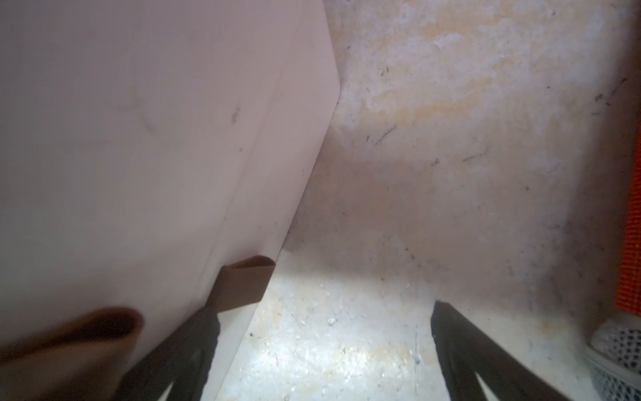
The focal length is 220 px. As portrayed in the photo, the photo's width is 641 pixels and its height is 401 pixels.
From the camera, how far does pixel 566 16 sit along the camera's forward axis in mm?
133

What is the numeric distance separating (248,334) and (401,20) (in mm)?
226

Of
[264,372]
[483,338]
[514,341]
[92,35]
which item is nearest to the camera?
[92,35]

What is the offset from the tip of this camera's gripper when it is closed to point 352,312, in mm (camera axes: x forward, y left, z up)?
(48, -18, -18)

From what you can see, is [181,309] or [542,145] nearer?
[181,309]

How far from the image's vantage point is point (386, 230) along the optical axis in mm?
143

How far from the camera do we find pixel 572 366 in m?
0.12

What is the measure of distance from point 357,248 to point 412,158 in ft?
0.21

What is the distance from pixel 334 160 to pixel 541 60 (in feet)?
0.44

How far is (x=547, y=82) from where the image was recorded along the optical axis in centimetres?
13.2

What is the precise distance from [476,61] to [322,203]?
129 mm

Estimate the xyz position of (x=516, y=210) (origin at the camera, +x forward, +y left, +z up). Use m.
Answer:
(0.130, -0.112, -0.007)

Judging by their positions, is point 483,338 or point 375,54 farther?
point 375,54

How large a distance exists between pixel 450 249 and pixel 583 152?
0.288 feet

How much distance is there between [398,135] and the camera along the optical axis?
0.481ft

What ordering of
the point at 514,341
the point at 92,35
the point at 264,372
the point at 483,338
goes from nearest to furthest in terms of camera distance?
the point at 92,35, the point at 483,338, the point at 514,341, the point at 264,372

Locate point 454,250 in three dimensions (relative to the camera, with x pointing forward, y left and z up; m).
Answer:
(0.134, -0.079, -0.030)

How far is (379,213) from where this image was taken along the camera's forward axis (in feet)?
0.47

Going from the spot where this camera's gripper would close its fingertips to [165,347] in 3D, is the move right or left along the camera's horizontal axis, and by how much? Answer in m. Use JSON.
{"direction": "left", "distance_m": 0.050}

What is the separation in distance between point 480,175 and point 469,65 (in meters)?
0.07

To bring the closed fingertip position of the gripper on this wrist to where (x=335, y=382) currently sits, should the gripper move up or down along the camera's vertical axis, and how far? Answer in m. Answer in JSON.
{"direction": "down", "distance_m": 0.059}

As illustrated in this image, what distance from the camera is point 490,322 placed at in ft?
0.42

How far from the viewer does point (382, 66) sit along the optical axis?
0.502 ft

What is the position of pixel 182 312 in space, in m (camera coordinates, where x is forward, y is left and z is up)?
(0.079, 0.050, -0.038)

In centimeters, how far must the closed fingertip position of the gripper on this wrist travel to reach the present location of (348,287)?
5.2

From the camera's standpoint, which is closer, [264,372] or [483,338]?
[483,338]

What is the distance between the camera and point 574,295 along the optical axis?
0.12 meters
